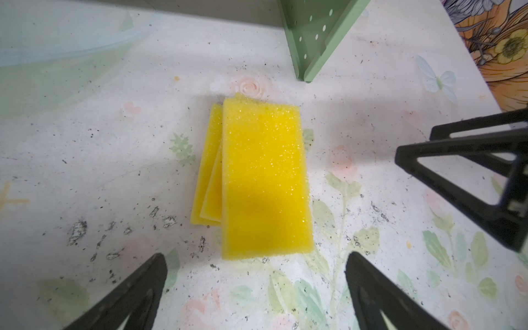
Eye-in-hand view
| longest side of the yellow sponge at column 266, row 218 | 113 mm |
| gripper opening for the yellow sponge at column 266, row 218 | 69 mm |
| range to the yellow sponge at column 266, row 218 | 135 mm |
